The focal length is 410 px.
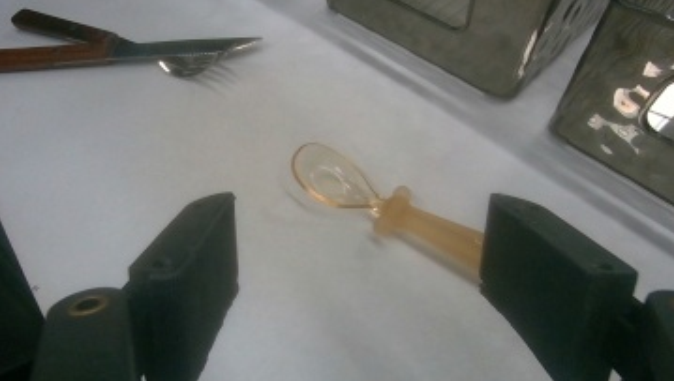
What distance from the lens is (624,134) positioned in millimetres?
187

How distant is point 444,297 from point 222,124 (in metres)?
0.155

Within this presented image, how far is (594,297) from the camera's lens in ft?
0.221

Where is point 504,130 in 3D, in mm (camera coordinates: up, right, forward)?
(33, 90, 224)

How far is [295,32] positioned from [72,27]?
0.549 ft

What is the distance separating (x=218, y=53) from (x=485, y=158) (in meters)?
0.181

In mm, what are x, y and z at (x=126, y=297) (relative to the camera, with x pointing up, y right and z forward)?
(-17, -34, 65)

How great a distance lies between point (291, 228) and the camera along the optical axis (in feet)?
0.654

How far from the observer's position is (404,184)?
209mm

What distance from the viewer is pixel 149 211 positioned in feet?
0.687

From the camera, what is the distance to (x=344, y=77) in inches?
10.02

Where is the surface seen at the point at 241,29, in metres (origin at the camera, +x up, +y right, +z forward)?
(0.116, -0.069, 0.290)

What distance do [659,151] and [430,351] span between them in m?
0.131

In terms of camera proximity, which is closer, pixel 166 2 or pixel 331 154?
pixel 331 154

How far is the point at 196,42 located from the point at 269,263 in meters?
0.171

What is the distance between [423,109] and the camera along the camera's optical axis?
0.774 feet

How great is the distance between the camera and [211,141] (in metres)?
0.233

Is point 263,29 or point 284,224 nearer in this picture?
point 284,224

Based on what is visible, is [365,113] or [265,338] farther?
[365,113]

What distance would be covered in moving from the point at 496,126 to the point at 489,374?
12.8cm

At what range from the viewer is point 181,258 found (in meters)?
0.069

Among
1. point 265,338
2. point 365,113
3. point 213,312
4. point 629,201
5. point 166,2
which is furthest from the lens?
point 166,2

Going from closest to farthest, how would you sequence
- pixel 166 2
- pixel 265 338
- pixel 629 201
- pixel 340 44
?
pixel 265 338 → pixel 629 201 → pixel 340 44 → pixel 166 2
